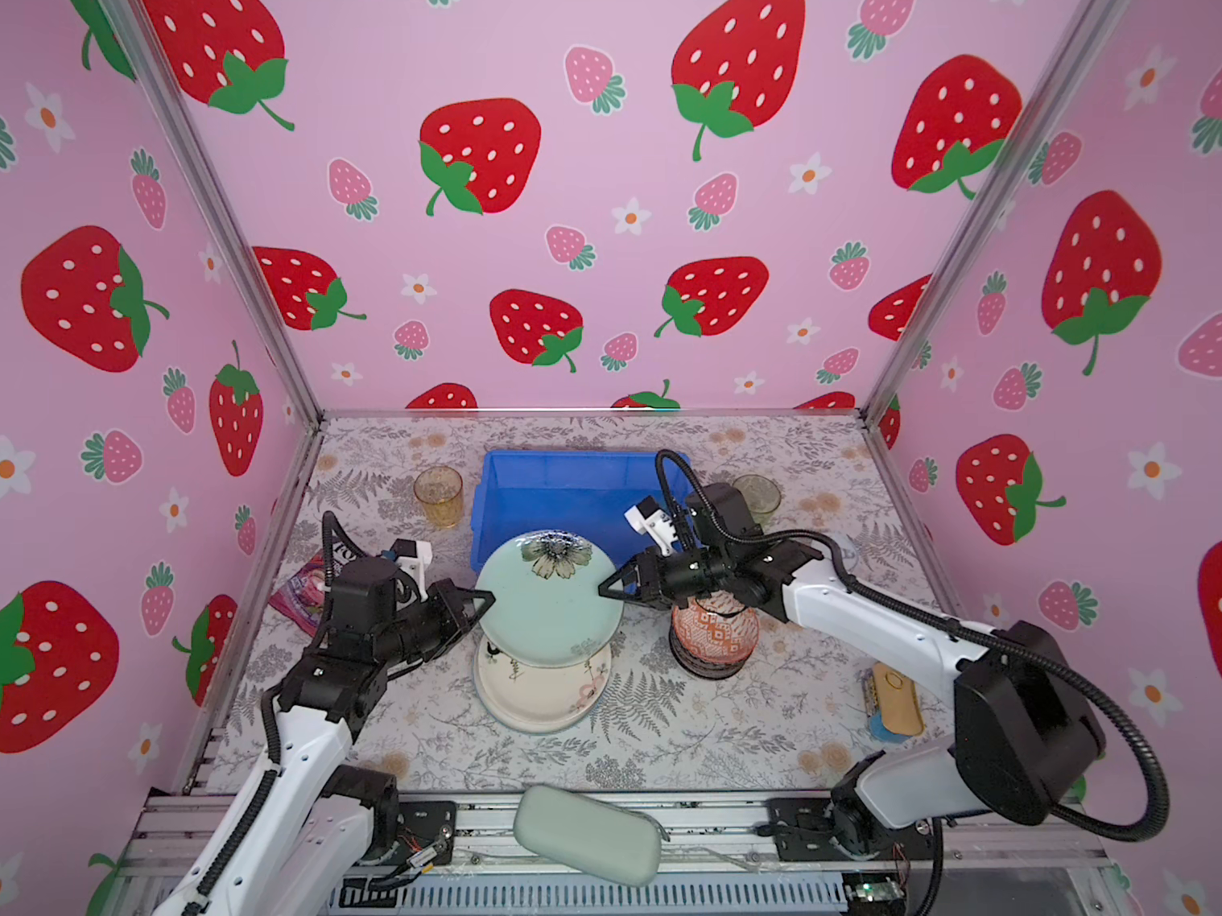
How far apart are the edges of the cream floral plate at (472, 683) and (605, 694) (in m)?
0.19
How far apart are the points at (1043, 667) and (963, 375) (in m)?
0.71
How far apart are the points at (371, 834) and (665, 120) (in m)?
0.99
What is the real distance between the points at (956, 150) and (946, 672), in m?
0.80
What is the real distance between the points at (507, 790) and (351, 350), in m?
0.83
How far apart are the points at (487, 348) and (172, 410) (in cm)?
54.3
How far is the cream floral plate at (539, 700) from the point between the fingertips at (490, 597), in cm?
18.1
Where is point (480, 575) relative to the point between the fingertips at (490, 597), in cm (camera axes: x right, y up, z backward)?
-1.5, 2.8, -1.3
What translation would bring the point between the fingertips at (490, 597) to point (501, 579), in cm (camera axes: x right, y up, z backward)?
1.2, 1.8, -2.8
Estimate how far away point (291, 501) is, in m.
1.16
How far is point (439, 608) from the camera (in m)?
0.70
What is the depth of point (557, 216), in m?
0.96
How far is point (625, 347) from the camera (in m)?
1.16
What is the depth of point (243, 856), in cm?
44.0
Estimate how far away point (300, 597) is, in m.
0.95
